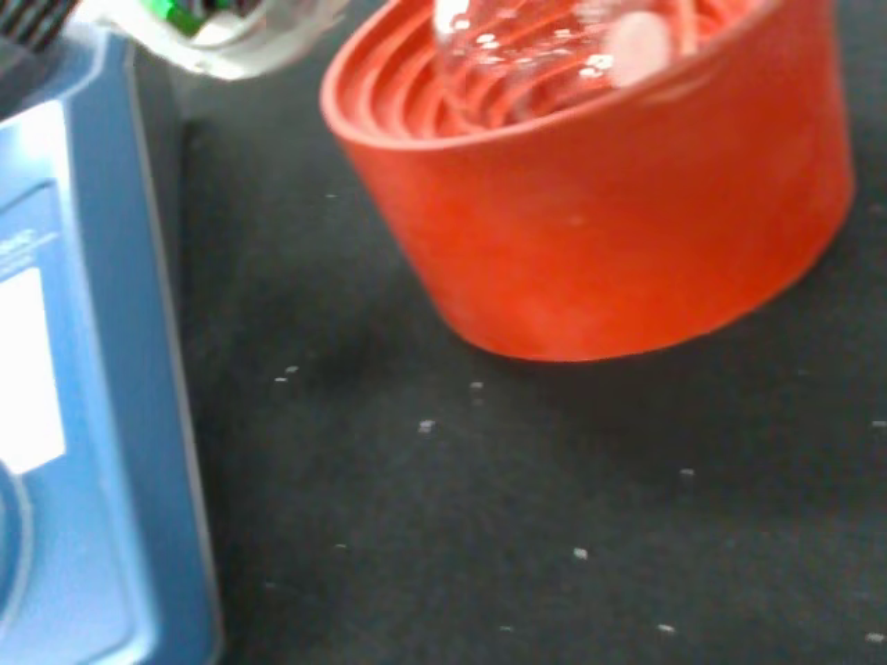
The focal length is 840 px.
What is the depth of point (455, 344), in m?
0.17
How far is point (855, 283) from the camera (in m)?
0.15
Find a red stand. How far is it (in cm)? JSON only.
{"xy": [610, 194], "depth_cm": 13.2}
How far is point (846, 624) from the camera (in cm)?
10.8
